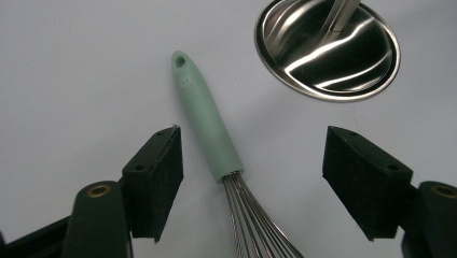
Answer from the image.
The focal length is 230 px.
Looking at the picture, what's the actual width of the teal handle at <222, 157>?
Around 0.8 in across.
